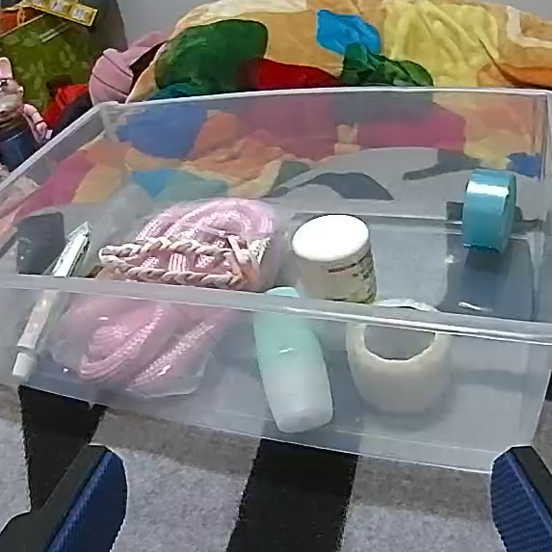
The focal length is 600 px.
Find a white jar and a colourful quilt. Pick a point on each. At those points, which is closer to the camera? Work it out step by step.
White jar: pixel (335, 255), depth ≈ 21.0 cm
Colourful quilt: pixel (460, 53), depth ≈ 76.6 cm
Depths: 21.0 < 76.6
Answer: white jar
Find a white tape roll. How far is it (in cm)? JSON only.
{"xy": [398, 361], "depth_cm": 16.2}
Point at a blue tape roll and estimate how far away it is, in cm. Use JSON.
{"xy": [487, 209], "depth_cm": 25.1}
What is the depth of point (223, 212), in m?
0.29
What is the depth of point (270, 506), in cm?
19.5
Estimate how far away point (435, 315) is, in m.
0.15
